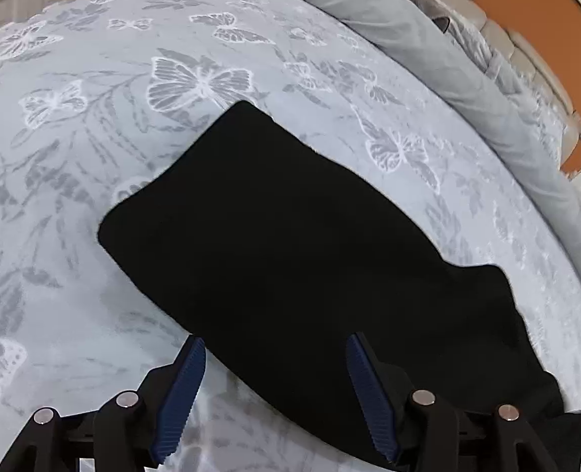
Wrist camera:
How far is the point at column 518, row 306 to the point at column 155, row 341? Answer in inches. 19.5in
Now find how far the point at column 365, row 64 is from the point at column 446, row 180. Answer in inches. 12.3in
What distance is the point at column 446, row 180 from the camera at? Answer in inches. 17.1in
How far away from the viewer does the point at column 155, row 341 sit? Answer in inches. 6.2in
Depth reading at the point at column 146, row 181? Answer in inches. 8.1in
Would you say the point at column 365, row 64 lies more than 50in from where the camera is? No
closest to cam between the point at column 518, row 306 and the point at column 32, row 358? The point at column 32, row 358
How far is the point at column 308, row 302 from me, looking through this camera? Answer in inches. 7.9in
